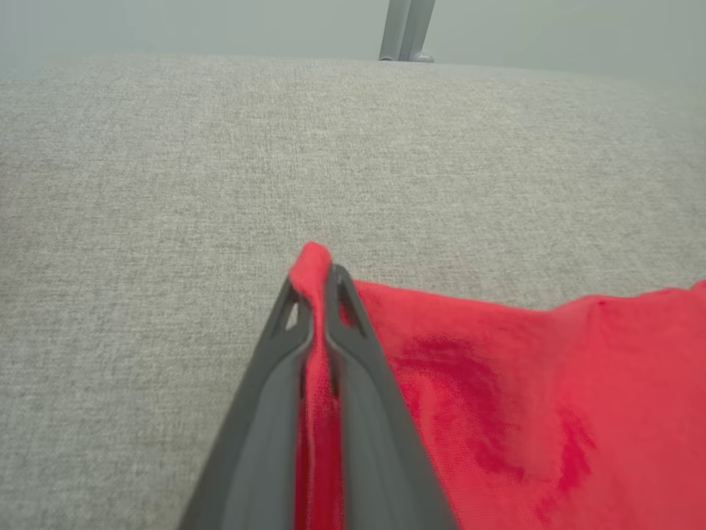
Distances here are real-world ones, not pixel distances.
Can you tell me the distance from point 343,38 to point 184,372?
57.2cm

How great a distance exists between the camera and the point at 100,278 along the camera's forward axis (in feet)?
0.419

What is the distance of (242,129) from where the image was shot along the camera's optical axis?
0.195 metres

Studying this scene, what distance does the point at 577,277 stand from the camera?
0.161 metres

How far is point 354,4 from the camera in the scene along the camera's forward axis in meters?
0.532

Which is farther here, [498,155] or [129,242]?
[498,155]

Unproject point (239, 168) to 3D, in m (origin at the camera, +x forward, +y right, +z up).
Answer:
(0.174, -0.050, 0.043)

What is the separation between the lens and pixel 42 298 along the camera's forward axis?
120mm

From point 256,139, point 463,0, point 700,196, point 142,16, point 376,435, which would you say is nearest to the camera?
point 376,435

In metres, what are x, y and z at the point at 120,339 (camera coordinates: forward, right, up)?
(0.116, -0.071, -0.023)

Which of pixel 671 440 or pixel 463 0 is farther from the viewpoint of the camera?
pixel 463 0

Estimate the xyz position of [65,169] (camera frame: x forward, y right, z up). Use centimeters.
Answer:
(15.9, -12.5, 4.2)

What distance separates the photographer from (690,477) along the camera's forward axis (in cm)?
11.6

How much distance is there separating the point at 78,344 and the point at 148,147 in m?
0.102

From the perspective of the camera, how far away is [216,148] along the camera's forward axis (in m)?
0.181

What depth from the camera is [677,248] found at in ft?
0.593

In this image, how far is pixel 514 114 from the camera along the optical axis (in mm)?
242

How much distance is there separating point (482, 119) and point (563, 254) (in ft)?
0.335

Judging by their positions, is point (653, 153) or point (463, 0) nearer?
point (653, 153)

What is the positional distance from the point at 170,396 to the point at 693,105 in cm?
37.9

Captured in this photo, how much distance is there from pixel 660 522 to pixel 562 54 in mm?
717

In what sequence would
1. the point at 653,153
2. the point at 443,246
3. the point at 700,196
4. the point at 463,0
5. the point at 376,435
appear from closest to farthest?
the point at 376,435, the point at 443,246, the point at 700,196, the point at 653,153, the point at 463,0

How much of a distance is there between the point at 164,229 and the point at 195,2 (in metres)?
0.487
